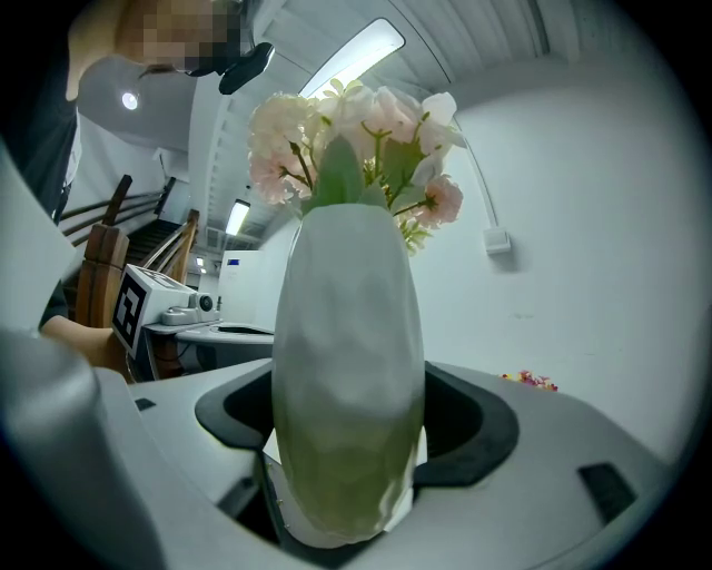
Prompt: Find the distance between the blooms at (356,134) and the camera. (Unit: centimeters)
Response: ~7.0 centimeters

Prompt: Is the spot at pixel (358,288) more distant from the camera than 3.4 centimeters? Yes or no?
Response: yes

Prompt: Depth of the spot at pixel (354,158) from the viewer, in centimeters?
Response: ~7.5 centimeters

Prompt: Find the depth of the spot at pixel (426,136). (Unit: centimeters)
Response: ~6.9 centimeters

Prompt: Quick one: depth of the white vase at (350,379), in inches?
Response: ~2.4 inches

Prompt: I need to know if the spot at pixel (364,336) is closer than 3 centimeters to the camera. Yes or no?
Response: no

